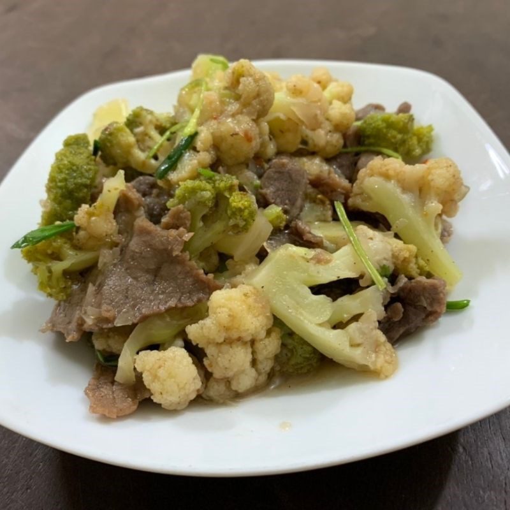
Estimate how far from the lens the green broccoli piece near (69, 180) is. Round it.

That's 35 cm.

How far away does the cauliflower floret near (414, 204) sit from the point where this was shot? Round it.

I'd say 35 cm.

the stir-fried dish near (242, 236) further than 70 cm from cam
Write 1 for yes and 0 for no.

0

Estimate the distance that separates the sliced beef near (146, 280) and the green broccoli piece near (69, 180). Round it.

Roughly 6 cm.

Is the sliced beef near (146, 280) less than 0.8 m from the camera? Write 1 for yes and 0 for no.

1

